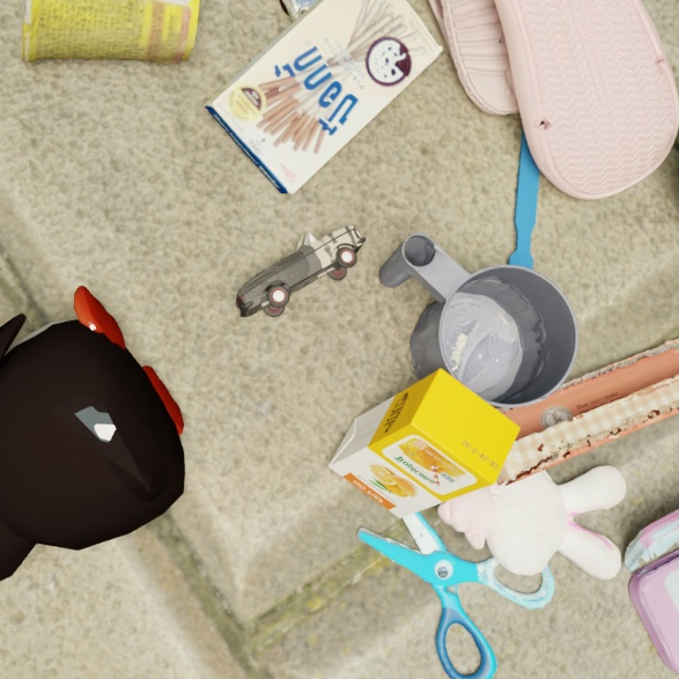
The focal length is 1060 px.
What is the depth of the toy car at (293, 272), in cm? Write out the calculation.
Edge pixels: (238, 309), (365, 237)
True span ≈ 9.5 cm
Apparent span = √((365 - 238)² + (309 - 237)²) = 146 px
Distance = focal length × true span / apparent span = 1060 × 9.5 / 146 = 69.0 cm
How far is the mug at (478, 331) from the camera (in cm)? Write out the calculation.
Edge pixels: (379, 277), (575, 354)
True span ≈ 13.2 cm
Apparent span = √((575 - 379)² + (354 - 277)²) = 211 px
Distance = focal length × true span / apparent span = 1060 × 13.2 / 211 = 66.3 cm
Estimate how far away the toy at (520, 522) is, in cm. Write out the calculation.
Edge pixels: (448, 500), (611, 508)
True span ≈ 10.5 cm
Apparent span = √((611 - 448)² + (508 - 500)²) = 163 px
Distance = focal length × true span / apparent span = 1060 × 10.5 / 163 = 68.3 cm
